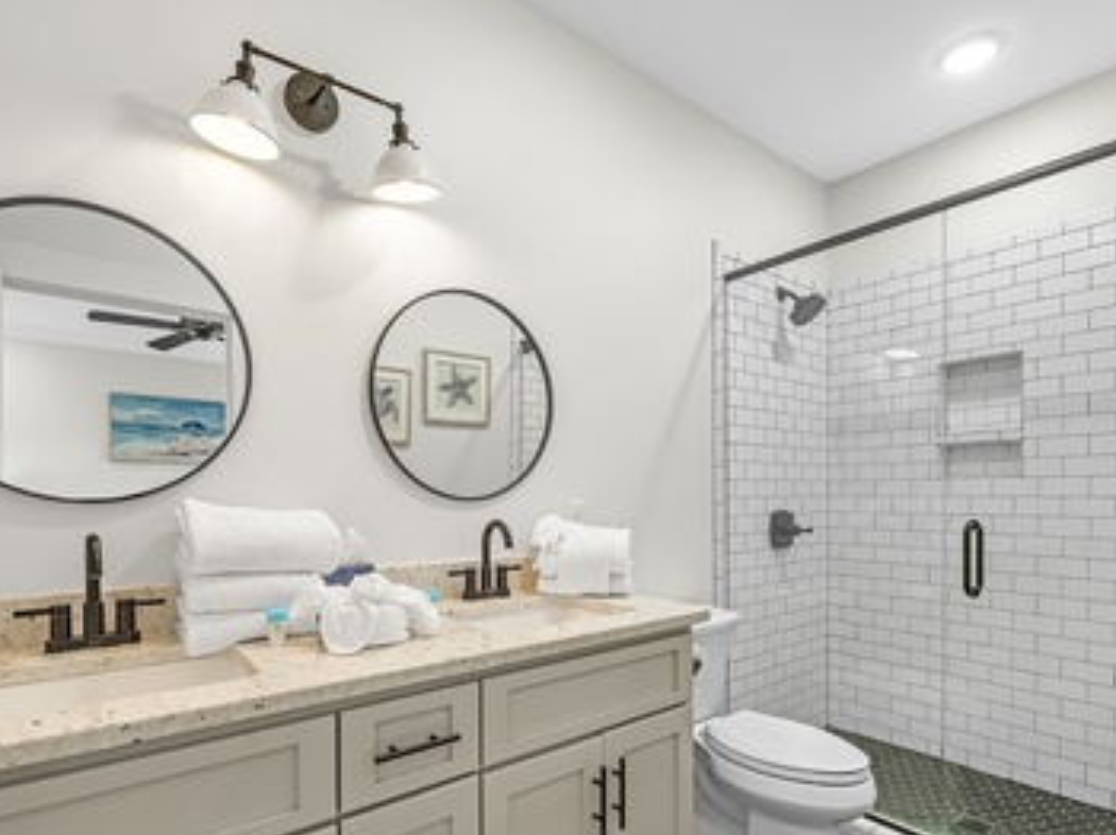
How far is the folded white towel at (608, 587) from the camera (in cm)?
202.9
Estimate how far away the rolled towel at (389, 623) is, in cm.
137.7
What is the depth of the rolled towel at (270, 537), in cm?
145.8
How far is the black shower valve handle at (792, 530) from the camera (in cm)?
299.4
